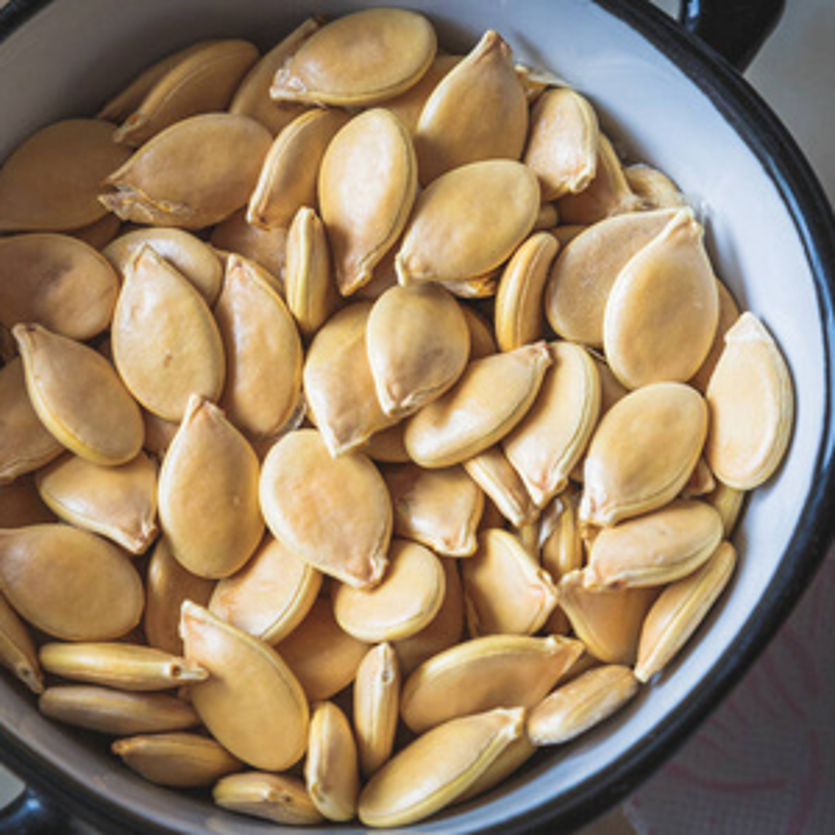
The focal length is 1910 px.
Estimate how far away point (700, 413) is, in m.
0.201
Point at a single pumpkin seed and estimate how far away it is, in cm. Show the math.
Location: (210, 494)
Edges: (204, 402), (215, 577)
Apparent span = sqrt((215 - 204)^2 + (577 - 402)^2) = 175 px
Physical span: about 1.9 cm
Distance from the camera = focal length * physical span / apparent span = 1910 * 1.9 / 175 = 20.7 cm
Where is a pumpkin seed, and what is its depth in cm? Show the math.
Location: (366, 193)
Edges: (349, 293), (379, 109)
Apparent span = sqrt((379 - 349)^2 + (293 - 109)^2) = 186 px
Physical span: about 2.0 cm
Distance from the camera = focal length * physical span / apparent span = 1910 * 2.0 / 186 = 20.5 cm
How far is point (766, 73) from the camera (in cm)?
25.7
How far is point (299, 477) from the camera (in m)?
0.202
